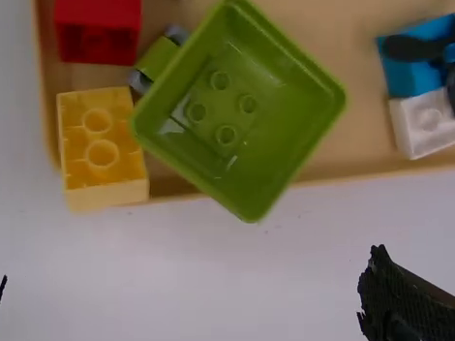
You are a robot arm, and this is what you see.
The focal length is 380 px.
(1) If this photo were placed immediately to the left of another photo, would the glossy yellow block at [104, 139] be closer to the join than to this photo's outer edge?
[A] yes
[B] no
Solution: B
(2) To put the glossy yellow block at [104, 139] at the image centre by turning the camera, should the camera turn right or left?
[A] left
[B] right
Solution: A
